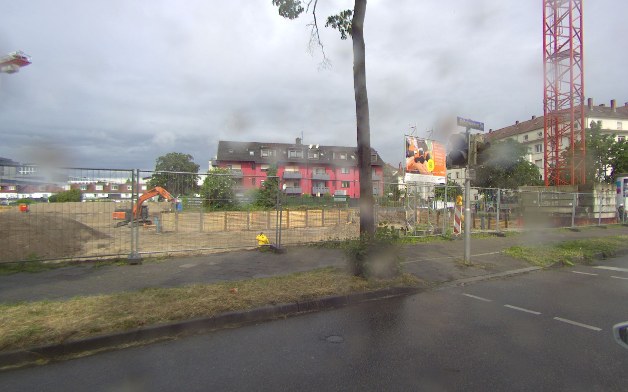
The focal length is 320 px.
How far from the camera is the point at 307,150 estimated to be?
65.6 m

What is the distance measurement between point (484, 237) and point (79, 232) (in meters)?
34.0

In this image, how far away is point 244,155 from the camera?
60729 millimetres

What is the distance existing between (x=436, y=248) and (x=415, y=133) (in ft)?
24.2

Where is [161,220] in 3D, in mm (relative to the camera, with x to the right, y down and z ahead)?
(-18549, 2889, 39194)

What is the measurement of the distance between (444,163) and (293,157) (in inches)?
2202

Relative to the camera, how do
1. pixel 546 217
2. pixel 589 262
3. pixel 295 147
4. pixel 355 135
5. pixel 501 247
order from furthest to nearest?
pixel 295 147
pixel 546 217
pixel 501 247
pixel 589 262
pixel 355 135

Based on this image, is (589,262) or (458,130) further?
(589,262)

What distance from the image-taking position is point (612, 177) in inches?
1195

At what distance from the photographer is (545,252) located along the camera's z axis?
8893 millimetres

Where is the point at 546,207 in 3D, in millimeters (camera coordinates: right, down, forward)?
(18191, 894, 25078)

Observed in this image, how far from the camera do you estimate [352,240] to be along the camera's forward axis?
660 centimetres

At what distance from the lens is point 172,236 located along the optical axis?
32.5m

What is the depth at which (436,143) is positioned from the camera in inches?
628

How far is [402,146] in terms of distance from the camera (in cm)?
1466

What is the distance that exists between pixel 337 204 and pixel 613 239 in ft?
139

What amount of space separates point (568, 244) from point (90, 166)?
1339cm

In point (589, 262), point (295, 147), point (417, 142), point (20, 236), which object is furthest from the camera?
point (295, 147)

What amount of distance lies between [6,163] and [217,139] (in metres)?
62.1

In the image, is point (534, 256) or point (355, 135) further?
point (534, 256)

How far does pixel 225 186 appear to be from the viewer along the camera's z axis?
4305cm

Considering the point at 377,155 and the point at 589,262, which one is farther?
the point at 377,155

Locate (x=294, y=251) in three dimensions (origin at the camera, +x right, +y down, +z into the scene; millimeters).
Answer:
(-519, 1432, 8642)
